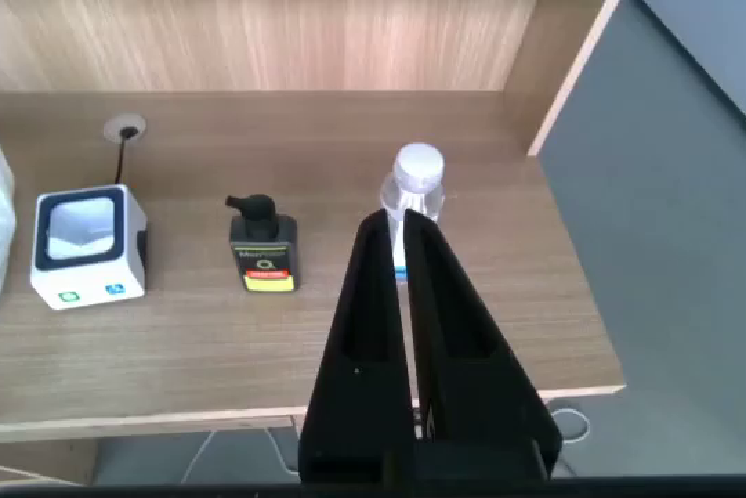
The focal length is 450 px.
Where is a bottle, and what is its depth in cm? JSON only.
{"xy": [279, 271], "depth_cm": 47.7}
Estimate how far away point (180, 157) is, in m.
0.60
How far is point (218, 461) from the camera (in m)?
1.03
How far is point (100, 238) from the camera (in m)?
0.47
